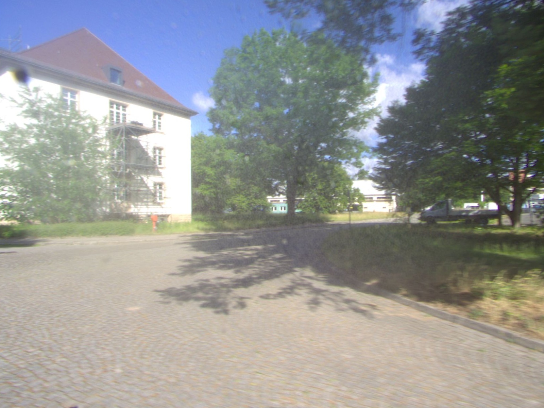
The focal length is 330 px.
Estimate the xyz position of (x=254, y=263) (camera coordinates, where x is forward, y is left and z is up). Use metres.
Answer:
(9.75, 0.52, -1.67)

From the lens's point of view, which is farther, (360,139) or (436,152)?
(360,139)

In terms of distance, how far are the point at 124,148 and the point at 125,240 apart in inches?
508

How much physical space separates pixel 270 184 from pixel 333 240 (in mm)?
22355

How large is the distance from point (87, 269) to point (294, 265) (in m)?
5.52

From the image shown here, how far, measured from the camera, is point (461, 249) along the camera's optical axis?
10550 mm

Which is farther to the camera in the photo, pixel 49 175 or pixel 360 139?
pixel 360 139

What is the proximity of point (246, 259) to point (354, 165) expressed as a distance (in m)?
29.5

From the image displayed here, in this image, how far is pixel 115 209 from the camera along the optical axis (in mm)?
30633

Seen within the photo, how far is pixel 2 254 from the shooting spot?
1156cm

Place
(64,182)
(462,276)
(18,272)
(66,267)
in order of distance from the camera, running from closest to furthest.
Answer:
(462,276)
(18,272)
(66,267)
(64,182)

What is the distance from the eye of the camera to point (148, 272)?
805 centimetres

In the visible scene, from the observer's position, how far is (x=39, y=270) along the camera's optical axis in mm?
8376

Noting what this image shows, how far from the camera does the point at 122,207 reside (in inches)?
1229

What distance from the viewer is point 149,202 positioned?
110 feet

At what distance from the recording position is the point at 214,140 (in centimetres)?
2950

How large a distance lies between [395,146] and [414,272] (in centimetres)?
1797

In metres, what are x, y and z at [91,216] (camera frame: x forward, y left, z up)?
(23.64, 12.74, -0.85)

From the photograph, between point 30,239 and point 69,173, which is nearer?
point 30,239

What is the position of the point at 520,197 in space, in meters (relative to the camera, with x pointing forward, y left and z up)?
(16.58, -12.38, 0.32)

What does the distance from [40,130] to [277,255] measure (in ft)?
61.7

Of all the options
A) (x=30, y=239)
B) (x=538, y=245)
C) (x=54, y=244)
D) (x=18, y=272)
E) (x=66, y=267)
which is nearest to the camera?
(x=18, y=272)

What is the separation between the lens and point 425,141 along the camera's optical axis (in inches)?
732
